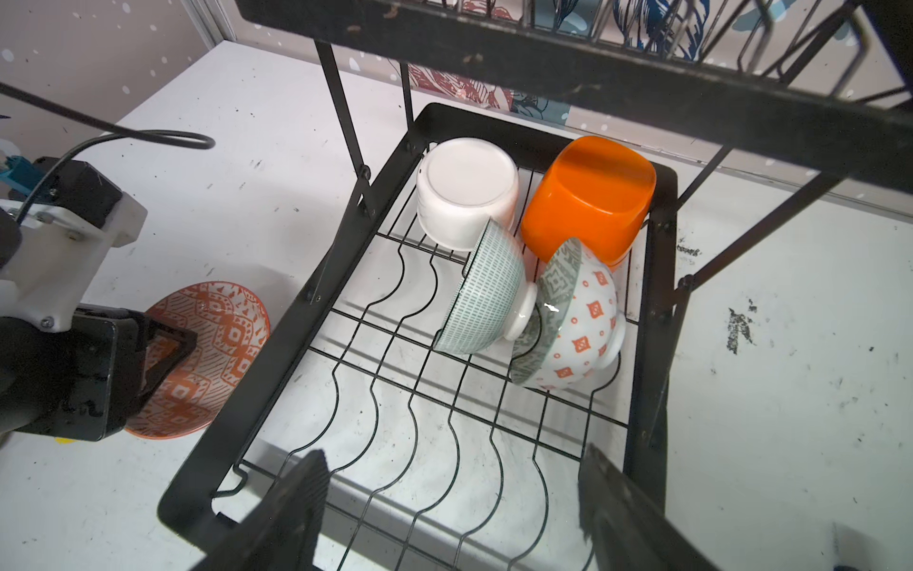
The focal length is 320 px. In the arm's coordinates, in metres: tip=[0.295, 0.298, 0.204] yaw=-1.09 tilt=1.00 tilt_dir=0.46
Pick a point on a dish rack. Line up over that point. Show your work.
Dish rack: pixel (262, 375)
Going straight down, the gripper lands at: (446, 475)
Offset right in the picture ≈ -0.139 m
Offset up in the picture ≈ 0.061 m
Picture right, in the arm's axes = (cos(yaw), sin(yaw)) = (cos(-1.09), sin(-1.09)) = (0.462, -0.887)
Picture up, in the arm's axes = (-sin(yaw), cos(yaw)) = (0.887, 0.462)
Move = offset right × picture right + offset up × picture up = -0.139 × (0.462, -0.887) + 0.061 × (0.887, 0.462) = (-0.010, 0.151) m
Target = tip + move = (0.295, 0.298) + (-0.010, 0.151) = (0.285, 0.449) m
Length of the move = √((-0.010)² + 0.151²) = 0.151 m
Lined up already (within 0.02 m)? 0.151 ≥ 0.02, so no
